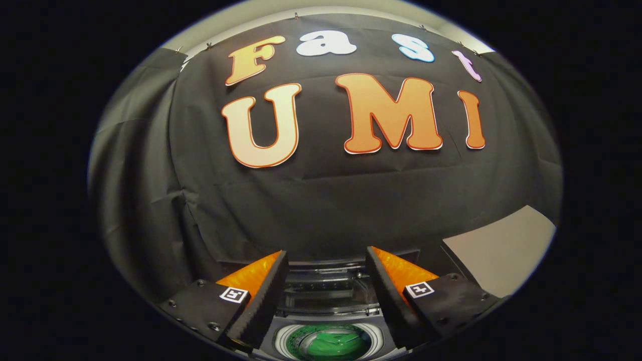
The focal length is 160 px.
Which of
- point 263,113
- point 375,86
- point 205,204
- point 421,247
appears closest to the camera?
point 375,86

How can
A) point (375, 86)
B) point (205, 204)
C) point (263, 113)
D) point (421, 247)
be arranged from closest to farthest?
1. point (375, 86)
2. point (263, 113)
3. point (205, 204)
4. point (421, 247)

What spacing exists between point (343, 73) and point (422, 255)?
994mm

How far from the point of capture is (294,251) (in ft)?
2.20

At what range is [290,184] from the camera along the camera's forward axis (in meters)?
0.57

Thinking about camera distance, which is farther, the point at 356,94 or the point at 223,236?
the point at 223,236

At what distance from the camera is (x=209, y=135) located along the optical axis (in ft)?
1.74

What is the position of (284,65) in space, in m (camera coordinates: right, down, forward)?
(-0.162, -0.528, 0.447)

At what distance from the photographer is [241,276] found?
0.08m

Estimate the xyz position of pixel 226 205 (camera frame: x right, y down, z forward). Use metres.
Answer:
(-0.451, 0.115, 0.629)

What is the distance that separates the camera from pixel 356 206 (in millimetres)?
581

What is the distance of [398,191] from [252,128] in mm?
604

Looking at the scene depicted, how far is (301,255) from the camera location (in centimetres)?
67.5

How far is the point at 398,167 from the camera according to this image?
1.738 ft

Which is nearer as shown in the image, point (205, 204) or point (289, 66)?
point (289, 66)

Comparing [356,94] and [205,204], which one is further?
[205,204]

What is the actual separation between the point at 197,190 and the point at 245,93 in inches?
19.93

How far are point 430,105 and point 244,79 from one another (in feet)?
2.47

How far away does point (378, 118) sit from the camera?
0.48 metres

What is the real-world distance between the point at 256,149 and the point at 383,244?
680 mm

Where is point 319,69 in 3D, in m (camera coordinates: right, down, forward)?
(-0.021, -0.478, 0.448)

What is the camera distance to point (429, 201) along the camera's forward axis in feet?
1.83

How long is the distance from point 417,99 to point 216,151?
0.83m
